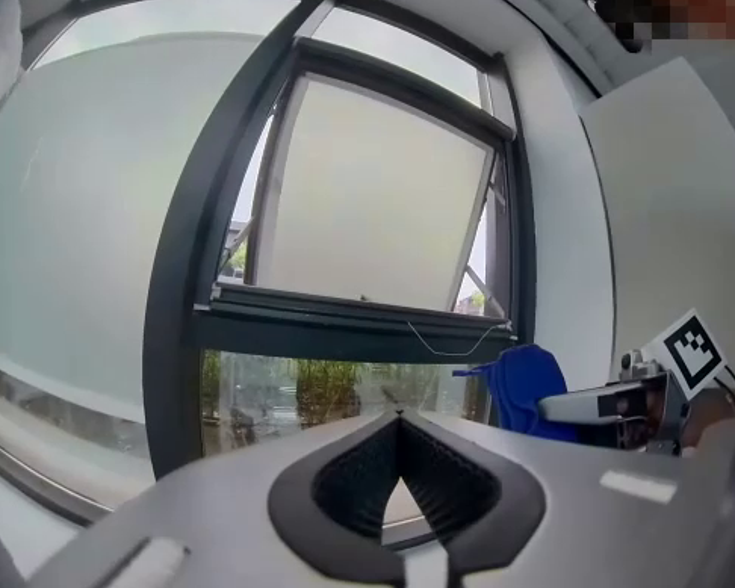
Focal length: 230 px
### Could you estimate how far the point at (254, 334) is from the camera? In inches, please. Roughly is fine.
Somewhere near 17 inches.

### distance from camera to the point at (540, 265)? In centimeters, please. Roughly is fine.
Roughly 62 centimeters.

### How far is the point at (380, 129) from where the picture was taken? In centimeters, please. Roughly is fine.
It's 70 centimeters away.

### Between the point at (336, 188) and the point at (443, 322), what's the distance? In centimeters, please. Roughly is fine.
Roughly 54 centimeters in a straight line.

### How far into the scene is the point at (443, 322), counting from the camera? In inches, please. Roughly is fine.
I'd say 21 inches.

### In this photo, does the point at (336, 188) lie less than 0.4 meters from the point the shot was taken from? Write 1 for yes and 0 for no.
0

